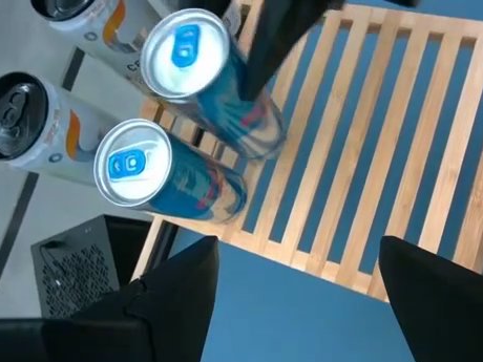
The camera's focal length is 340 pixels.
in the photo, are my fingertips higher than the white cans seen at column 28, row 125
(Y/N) N
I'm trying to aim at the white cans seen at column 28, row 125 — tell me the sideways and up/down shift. left: 5.9 inches and up: 1.0 inches
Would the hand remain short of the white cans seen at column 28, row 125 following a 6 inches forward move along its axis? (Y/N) N
